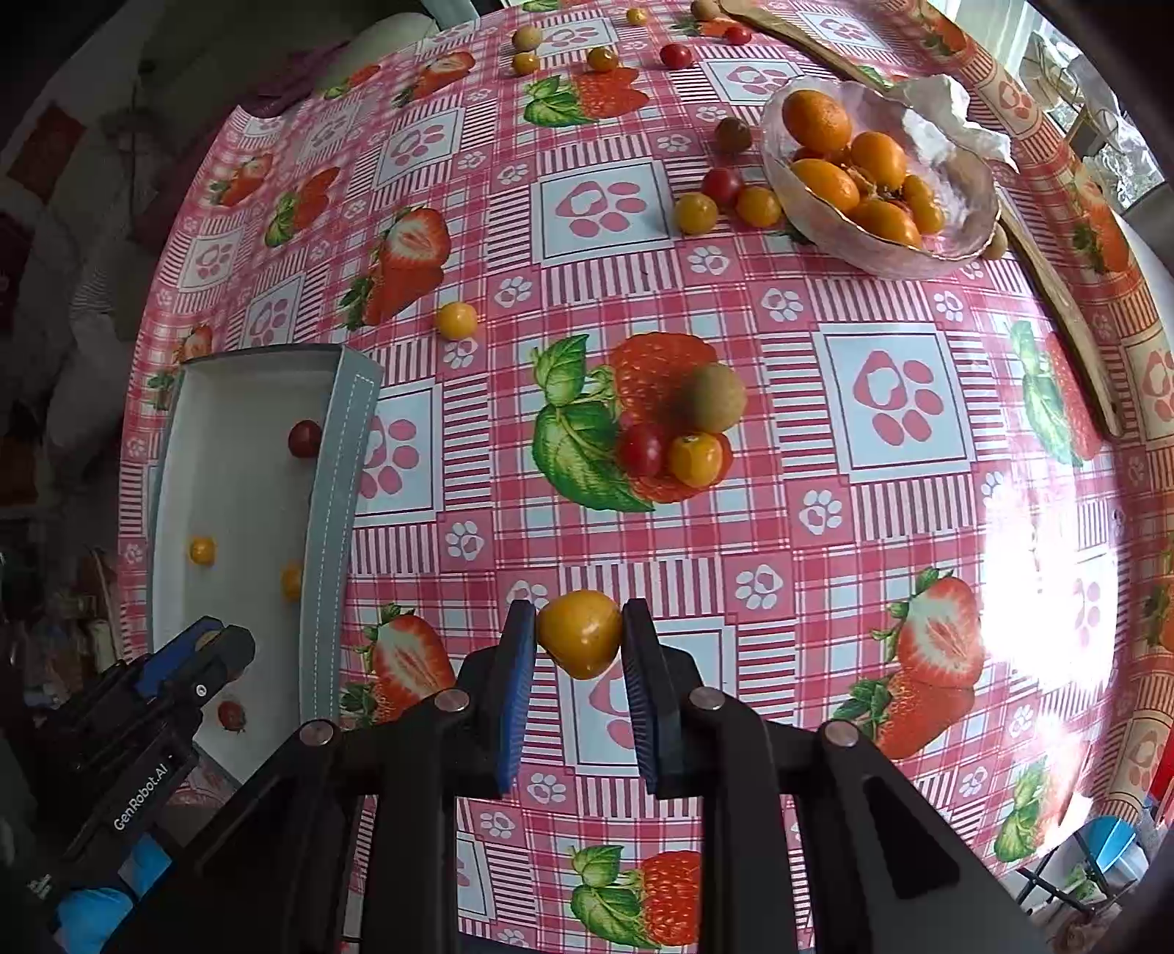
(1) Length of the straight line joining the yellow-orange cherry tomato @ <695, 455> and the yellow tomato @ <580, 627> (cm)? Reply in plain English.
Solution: The distance of the yellow-orange cherry tomato @ <695, 455> from the yellow tomato @ <580, 627> is about 8.4 centimetres.
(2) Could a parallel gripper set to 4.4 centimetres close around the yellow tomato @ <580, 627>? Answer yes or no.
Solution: yes
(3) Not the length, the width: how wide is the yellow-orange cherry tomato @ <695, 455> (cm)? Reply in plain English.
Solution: The real-world width of the yellow-orange cherry tomato @ <695, 455> is close to 2.1 centimetres.
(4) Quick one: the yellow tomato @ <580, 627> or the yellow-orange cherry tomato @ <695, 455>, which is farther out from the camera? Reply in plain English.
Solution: Of the pair the yellow-orange cherry tomato @ <695, 455> and the yellow tomato @ <580, 627>, the one farther out is the yellow-orange cherry tomato.
